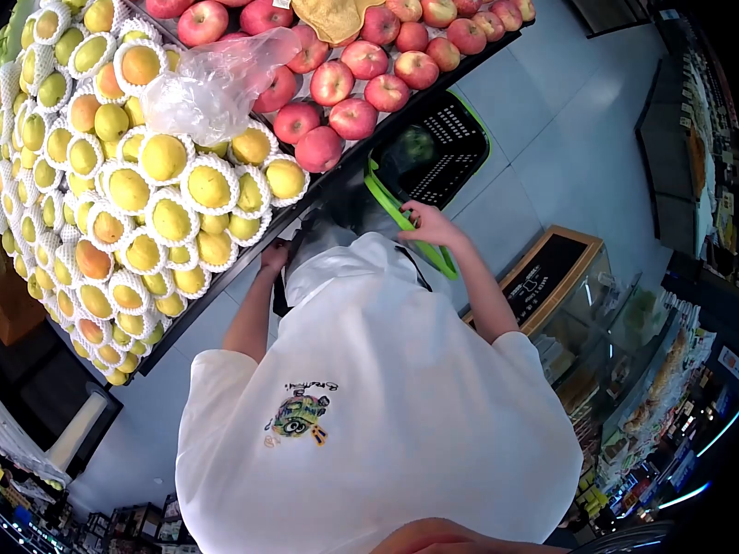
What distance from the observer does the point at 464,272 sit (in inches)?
20.61

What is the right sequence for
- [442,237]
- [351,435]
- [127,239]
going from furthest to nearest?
[442,237] > [127,239] > [351,435]

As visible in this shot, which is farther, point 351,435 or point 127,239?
point 127,239

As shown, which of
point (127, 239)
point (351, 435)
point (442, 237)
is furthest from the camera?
point (442, 237)

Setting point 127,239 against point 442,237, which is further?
point 442,237

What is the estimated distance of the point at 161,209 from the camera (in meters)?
0.337

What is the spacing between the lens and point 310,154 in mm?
418

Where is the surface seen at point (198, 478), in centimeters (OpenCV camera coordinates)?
(-14.3, 18.5, 17.1)

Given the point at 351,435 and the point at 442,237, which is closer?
the point at 351,435

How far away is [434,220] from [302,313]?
0.336 m

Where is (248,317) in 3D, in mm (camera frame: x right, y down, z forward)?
(-219, 77, 484)

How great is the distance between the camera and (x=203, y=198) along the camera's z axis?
0.358 m

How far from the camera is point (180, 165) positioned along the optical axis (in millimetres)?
312

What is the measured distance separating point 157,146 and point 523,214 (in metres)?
1.892

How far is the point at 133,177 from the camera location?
28.8 cm

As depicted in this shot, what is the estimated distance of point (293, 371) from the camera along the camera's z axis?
0.975ft

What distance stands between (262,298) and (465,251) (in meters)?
0.415

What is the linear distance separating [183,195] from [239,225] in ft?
0.397

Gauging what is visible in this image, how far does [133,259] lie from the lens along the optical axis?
0.348m

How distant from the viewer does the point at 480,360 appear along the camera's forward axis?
0.331 metres

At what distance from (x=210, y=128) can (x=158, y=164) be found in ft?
0.302

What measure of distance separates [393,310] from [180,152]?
0.372m

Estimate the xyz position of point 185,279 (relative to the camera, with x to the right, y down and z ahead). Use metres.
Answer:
(-0.348, 0.009, 0.458)
